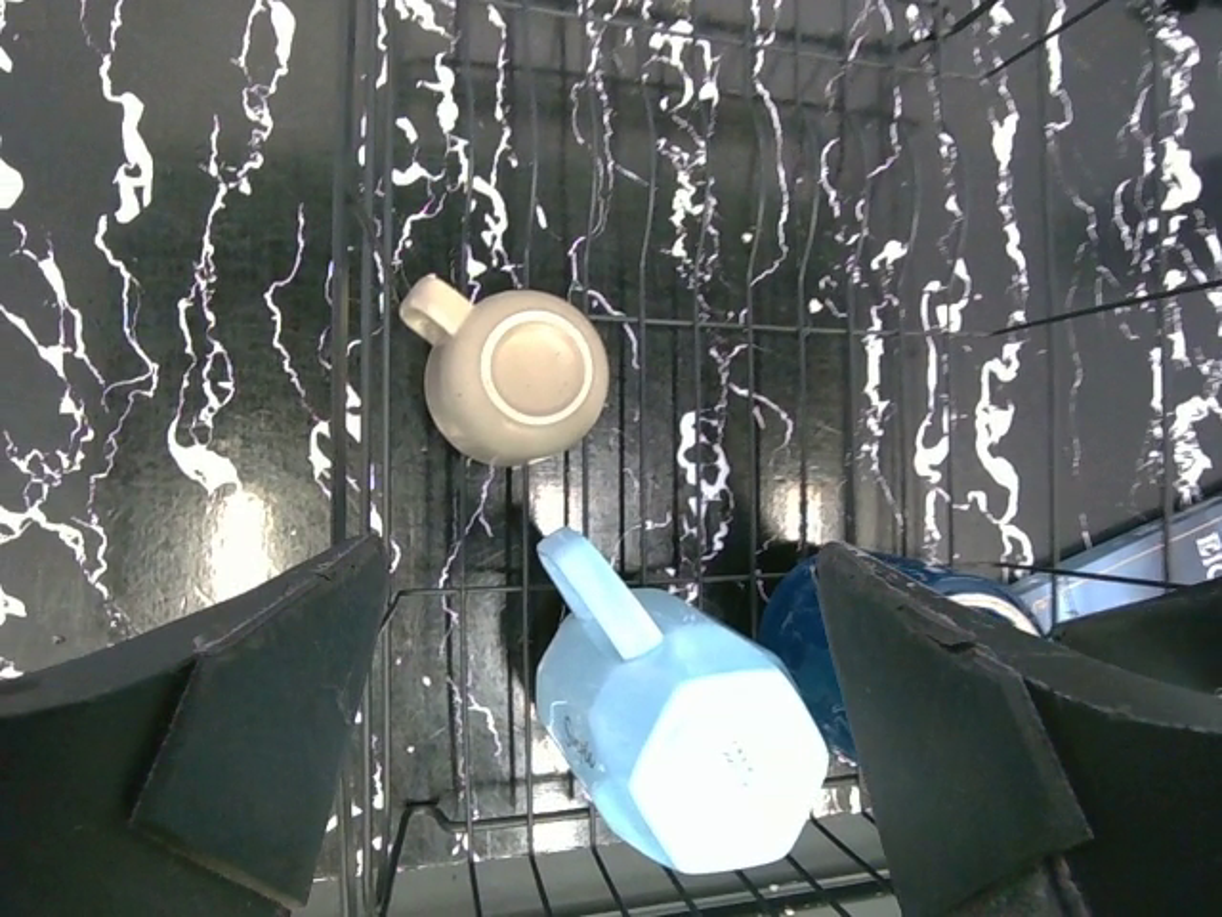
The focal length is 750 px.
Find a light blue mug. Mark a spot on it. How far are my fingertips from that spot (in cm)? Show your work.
Where the fingertips would meet: at (604, 562), depth ≈ 14.9 cm
Light blue mug: at (680, 725), depth ≈ 21.2 cm
Forward = object depth - fingertip depth = 21.2 - 14.9 = 6.3 cm
Right of the fingertips ≈ 2.1 cm
Down from the fingertips ≈ 5.5 cm
Straight-line distance = √(forward² + right² + down²) = √(6.3² + 2.1² + 5.5²) = 8.6 cm
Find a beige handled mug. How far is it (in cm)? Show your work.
Position in the image: (516, 373)
Edge pixels: (492, 297), (539, 456)
Span in the image = √((539 - 492)² + (456 - 297)²) = 166 px
Actual span ≈ 5.8 cm
Depth = focal length × actual span / span in the image = 750 × 5.8 / 166 = 26.2 cm
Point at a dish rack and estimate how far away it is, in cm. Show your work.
Position in the image: (625, 157)
Edge pixels: (333, 448), (903, 467)
Span in the image = √((903 - 333)² + (467 - 448)²) = 570 px
Actual span ≈ 27.8 cm
Depth = focal length × actual span / span in the image = 750 × 27.8 / 570 = 36.6 cm
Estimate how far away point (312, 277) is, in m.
0.32
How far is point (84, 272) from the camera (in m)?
0.29
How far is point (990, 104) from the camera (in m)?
0.41
